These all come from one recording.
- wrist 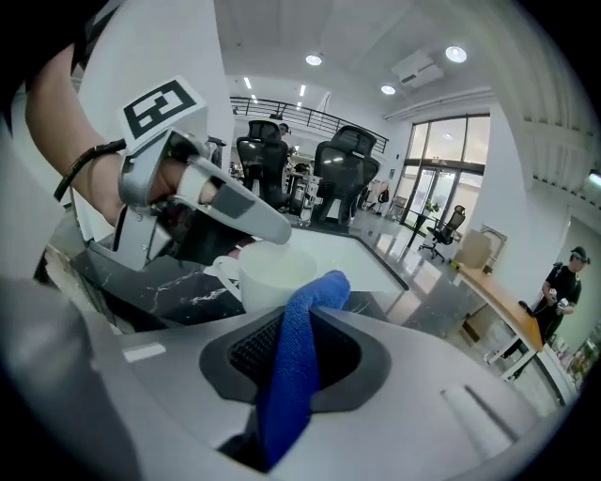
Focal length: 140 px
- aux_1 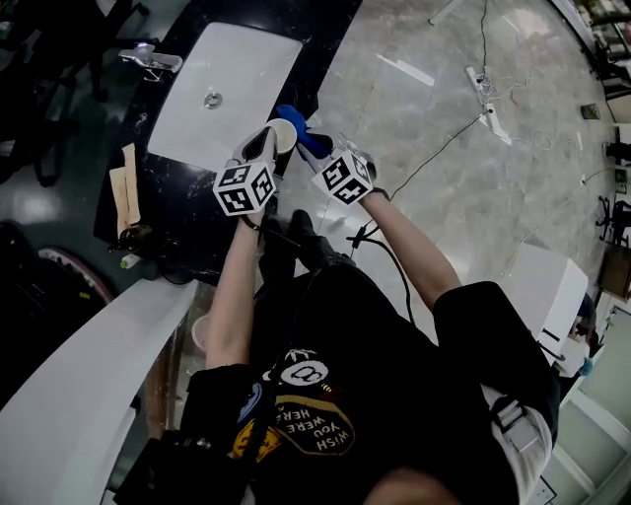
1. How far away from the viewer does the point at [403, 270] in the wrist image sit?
37.0cm.
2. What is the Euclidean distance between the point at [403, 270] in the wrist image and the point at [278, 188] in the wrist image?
121.0cm.
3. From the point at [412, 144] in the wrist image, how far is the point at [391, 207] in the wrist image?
266.6cm.
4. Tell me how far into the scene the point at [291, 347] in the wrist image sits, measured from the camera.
8.5cm.
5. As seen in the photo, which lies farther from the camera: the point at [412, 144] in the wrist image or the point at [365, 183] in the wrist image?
The point at [412, 144] in the wrist image.
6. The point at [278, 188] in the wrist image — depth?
130.2cm.
